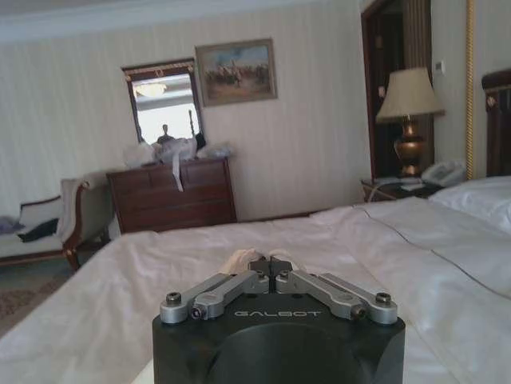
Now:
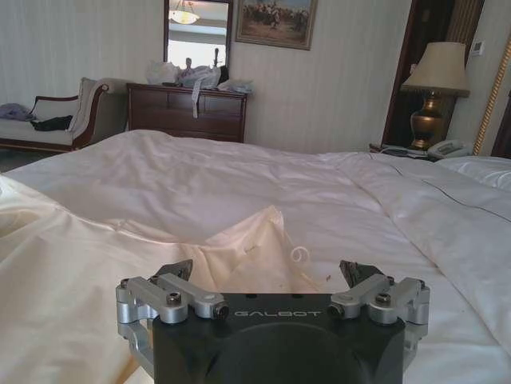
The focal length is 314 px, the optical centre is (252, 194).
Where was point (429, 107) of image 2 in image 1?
[410, 133]
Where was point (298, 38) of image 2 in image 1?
[263, 90]
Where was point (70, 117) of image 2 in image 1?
[56, 220]
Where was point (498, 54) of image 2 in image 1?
[461, 71]
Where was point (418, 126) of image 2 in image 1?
[404, 153]
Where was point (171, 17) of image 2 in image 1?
[137, 99]
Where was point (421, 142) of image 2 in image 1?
[412, 167]
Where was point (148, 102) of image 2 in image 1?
[131, 187]
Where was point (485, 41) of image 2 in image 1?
[443, 60]
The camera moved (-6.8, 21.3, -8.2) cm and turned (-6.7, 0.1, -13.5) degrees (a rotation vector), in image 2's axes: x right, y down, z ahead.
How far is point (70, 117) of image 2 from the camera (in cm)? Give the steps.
Same point in image 1: (56, 220)
Lens distortion: small
With the camera's turn undone = (56, 220) rotated by (6.7, -0.1, 13.5) degrees = (58, 137)
Shift in y = 137 - 117 = 20 px
Pixels from centre = 137 - 194 = -57 px
Depth = (focal length × move down - pixels from centre × move ahead) / shift = (314 × 21.3 - (-57) × (-8.2)) / 20 = (6688.2 - 467.4) / 20 = 6220.8 / 20 = 311.0 cm
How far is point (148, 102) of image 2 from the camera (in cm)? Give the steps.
Same point in image 1: (131, 187)
Lens distortion: small
With the camera's turn undone = (131, 187) rotated by (6.7, -0.1, 13.5) degrees = (138, 122)
Shift in y = 122 - 102 = 20 px
Pixels from centre = 122 - 194 = -72 px
Depth = (focal length × move down - pixels from centre × move ahead) / shift = (314 × 21.3 - (-72) × (-8.2)) / 20 = (6688.2 - 590.4) / 20 = 6097.8 / 20 = 304.9 cm
